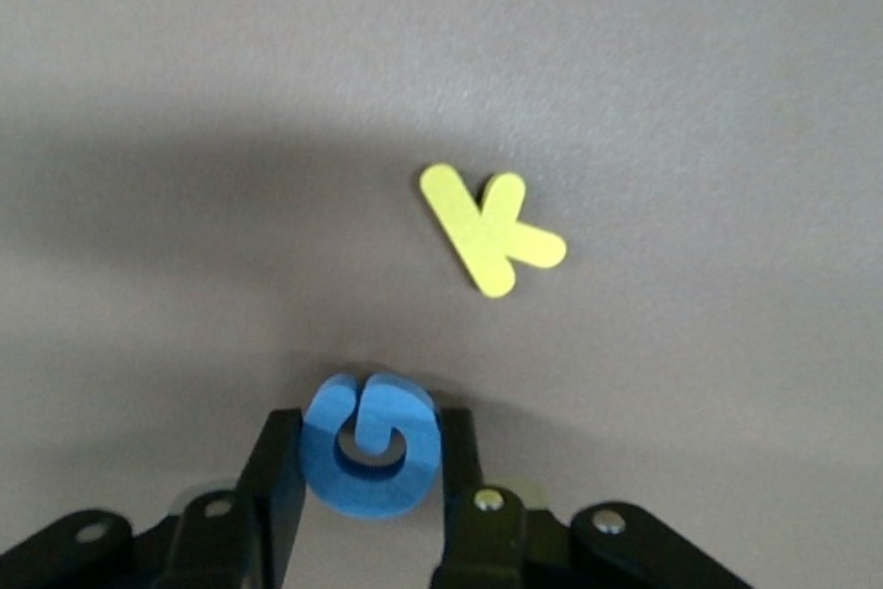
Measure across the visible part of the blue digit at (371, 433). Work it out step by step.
True size: about 3.1 cm
Opposite edges: (371, 379), (371, 518)
Size in pixels = 518 - 379 = 139 px
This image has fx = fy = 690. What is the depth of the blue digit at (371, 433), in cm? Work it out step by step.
Distance from the camera = focal length * true size / size in pixels = 690 * 3.1 / 139 = 15.4 cm
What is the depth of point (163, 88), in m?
0.155
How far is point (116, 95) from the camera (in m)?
0.155
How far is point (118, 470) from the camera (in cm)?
16.0
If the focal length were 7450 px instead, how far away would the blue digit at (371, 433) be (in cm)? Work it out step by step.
Distance from the camera = focal length * true size / size in pixels = 7450 * 3.1 / 139 = 166.2 cm
